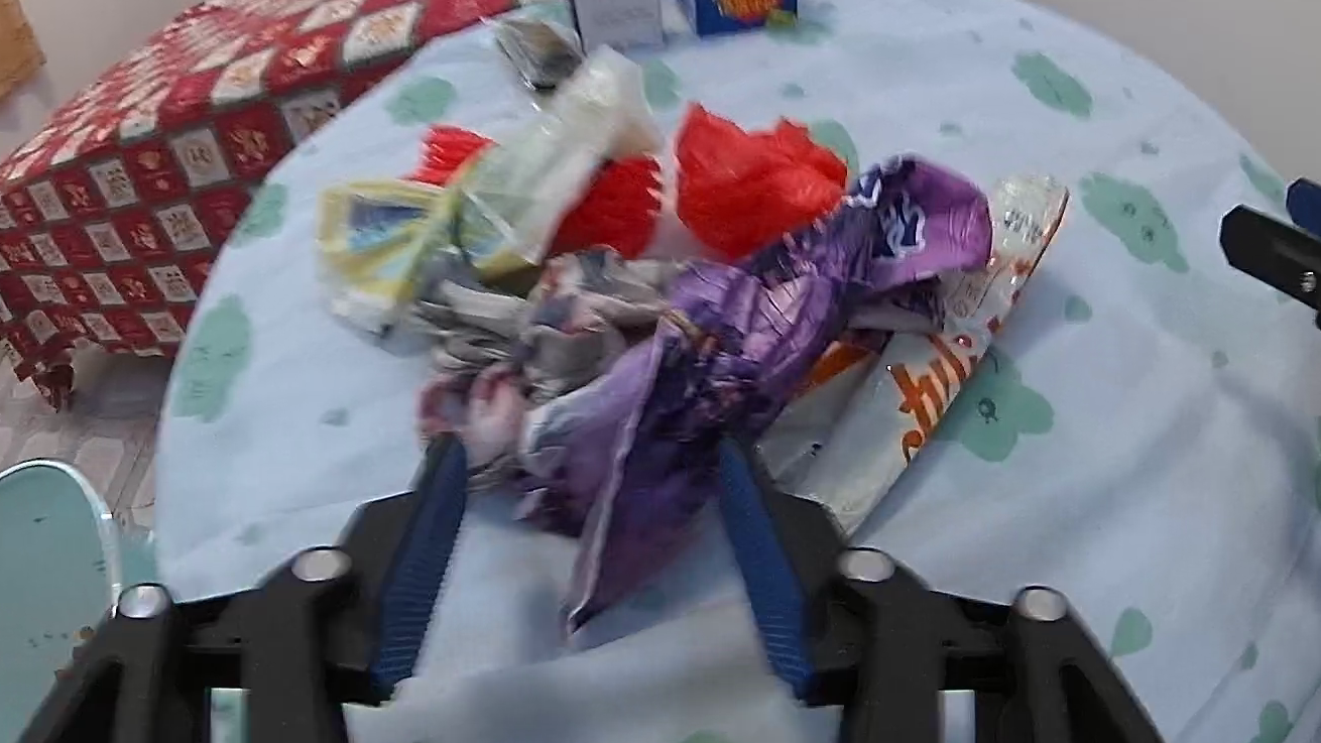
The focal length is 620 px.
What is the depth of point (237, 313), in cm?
23.9
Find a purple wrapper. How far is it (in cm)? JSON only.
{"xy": [620, 457], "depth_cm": 11.8}
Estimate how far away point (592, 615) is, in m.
0.131
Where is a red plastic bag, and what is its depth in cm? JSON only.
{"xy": [749, 188], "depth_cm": 18.8}
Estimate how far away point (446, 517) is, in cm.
10.2
